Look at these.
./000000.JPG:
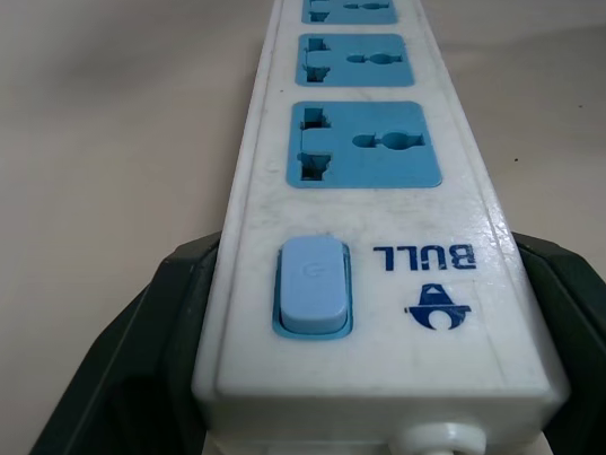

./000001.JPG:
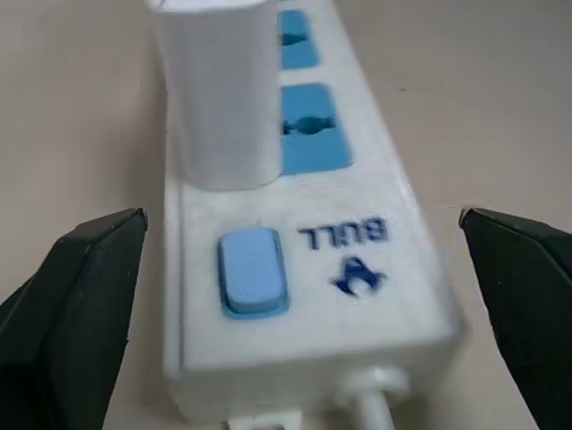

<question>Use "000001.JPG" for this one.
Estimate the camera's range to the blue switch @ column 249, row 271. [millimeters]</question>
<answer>88</answer>
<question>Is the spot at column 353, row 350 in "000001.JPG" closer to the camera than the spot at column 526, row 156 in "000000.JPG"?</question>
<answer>yes</answer>
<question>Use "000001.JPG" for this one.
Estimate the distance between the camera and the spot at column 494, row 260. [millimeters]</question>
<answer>90</answer>
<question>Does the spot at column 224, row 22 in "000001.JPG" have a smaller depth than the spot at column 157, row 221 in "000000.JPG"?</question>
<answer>yes</answer>
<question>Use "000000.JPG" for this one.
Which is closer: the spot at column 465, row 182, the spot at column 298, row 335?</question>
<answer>spot at column 298, row 335</answer>
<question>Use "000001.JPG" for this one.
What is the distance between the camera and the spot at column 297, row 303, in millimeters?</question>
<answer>88</answer>
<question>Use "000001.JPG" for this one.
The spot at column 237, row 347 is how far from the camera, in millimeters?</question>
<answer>83</answer>
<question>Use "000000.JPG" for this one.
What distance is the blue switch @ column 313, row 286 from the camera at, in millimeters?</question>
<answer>71</answer>
